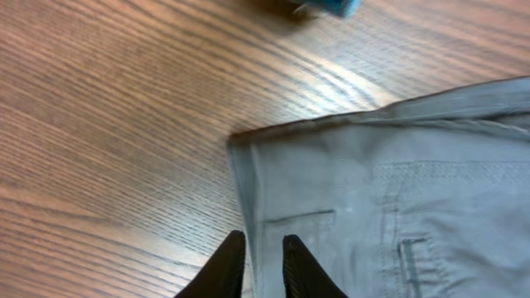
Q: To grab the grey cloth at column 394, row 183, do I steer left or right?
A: Right.
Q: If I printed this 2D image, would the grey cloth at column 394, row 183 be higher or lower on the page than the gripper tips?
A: Higher.
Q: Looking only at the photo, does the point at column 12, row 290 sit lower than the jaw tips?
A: Yes.
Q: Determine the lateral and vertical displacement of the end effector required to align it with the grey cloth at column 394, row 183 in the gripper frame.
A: 92 millimeters to the right; 33 millimeters down.
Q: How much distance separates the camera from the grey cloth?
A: 191 millimeters.
